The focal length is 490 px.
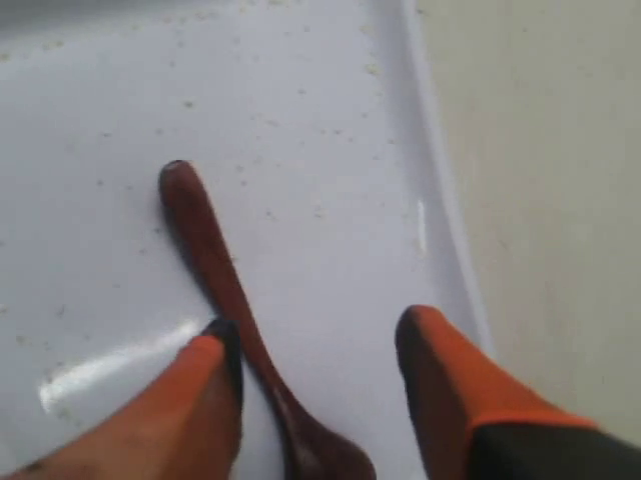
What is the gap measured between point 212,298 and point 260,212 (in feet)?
0.118

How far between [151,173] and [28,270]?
47mm

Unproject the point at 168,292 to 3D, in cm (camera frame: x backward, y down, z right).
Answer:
(-17.1, 2.5, -5.2)

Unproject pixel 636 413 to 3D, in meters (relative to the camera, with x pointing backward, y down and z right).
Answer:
(-0.320, 0.125, 0.204)

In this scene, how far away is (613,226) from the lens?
29.5cm

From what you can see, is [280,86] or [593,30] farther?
[593,30]

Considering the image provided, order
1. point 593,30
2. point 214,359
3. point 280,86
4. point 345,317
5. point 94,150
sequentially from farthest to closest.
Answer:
point 593,30
point 345,317
point 280,86
point 94,150
point 214,359

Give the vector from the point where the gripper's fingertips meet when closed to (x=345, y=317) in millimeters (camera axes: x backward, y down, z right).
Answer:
(-87, 7, 9)

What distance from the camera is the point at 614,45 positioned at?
282mm

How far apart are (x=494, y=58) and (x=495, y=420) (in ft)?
0.671

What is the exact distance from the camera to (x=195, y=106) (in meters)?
0.169

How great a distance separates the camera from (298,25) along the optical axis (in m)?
0.185

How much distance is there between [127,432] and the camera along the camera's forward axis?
72mm

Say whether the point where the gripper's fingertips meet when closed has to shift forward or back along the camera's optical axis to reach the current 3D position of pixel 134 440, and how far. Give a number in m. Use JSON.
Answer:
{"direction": "back", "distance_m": 0.051}

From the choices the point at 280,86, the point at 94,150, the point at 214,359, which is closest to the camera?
the point at 214,359

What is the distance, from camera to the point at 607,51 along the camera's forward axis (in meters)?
0.279

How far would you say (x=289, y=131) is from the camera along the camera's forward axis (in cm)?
18.8

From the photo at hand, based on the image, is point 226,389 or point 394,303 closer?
point 226,389

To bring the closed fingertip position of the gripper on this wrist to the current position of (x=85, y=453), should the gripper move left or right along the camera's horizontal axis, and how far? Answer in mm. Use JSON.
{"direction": "left", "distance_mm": 33}

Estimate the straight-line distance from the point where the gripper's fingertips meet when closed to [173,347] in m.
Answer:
0.075

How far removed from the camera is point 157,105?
0.536ft

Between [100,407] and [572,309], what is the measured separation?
0.245m

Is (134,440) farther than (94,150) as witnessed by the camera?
No

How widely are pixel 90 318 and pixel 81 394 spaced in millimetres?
25

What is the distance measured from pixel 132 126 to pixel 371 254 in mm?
106

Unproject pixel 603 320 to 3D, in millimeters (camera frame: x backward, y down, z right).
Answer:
(-296, 60, 169)

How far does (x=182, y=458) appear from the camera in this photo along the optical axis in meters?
0.076
